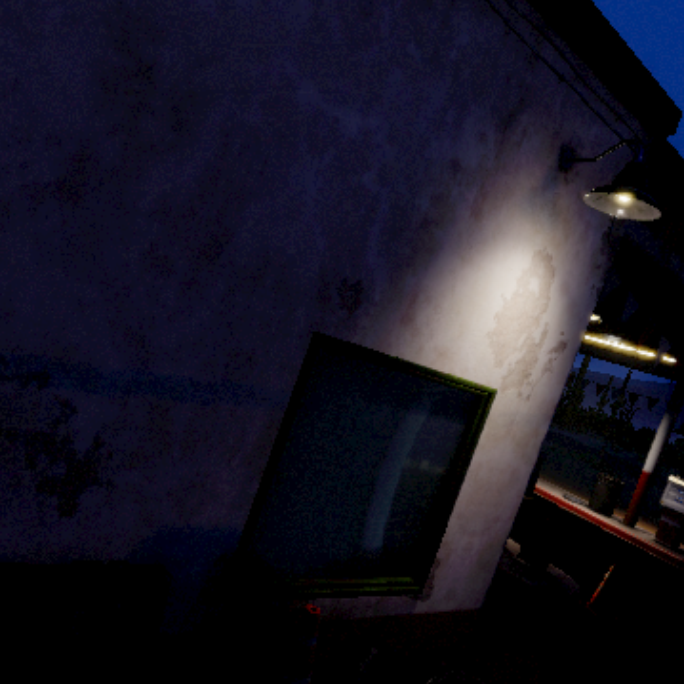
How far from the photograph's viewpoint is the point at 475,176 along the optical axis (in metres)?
3.76

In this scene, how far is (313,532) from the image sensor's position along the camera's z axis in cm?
376

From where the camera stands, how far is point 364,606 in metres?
4.16

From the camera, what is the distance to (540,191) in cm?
418

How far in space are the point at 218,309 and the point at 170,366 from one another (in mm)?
352

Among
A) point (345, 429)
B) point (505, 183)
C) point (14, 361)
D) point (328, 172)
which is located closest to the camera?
point (14, 361)

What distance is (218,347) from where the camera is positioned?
2.96 m

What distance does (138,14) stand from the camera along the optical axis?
7.72ft

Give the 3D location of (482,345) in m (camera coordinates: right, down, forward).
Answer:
(0.96, 0.02, 4.23)

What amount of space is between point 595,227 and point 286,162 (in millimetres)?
2810

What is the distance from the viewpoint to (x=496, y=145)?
3.80m

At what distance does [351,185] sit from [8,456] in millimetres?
2066

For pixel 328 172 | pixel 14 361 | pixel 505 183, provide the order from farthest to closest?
pixel 505 183, pixel 328 172, pixel 14 361

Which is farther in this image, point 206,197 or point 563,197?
point 563,197

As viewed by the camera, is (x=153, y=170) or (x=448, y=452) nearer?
(x=153, y=170)

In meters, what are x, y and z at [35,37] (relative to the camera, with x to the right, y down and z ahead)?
(-1.12, -1.11, 2.16)

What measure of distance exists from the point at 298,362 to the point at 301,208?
32.3 inches

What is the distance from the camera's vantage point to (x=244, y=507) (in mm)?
3316

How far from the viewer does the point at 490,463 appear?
465 centimetres

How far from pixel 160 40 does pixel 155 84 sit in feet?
0.56

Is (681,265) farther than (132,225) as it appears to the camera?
Yes

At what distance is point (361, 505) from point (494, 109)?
260 centimetres

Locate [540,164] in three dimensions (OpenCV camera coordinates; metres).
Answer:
(1.32, -1.18, 4.11)
